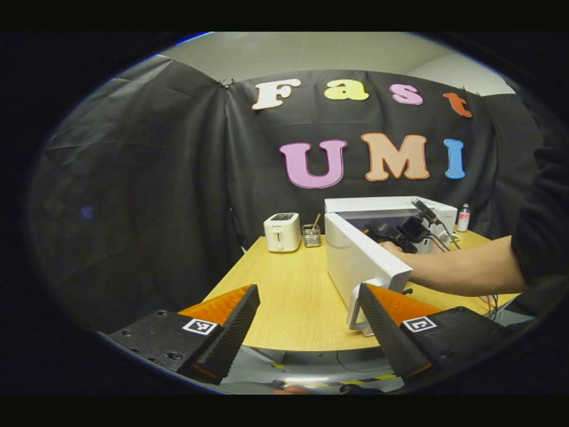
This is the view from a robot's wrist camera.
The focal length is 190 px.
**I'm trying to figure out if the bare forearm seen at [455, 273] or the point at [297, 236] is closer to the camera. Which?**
The bare forearm seen at [455, 273]

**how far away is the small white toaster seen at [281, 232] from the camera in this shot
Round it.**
73 cm

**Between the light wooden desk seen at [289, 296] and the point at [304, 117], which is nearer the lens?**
The light wooden desk seen at [289, 296]

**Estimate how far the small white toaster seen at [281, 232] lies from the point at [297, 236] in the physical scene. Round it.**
10 cm

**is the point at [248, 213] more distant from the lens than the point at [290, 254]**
Yes

